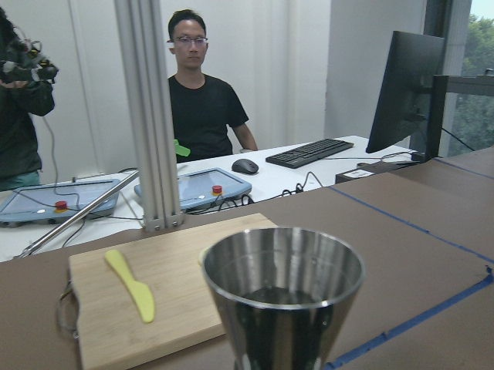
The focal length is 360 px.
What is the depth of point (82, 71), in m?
2.21
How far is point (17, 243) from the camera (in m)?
0.82
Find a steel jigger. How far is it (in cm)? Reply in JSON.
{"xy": [281, 297], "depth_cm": 16.0}
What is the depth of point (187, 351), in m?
0.39
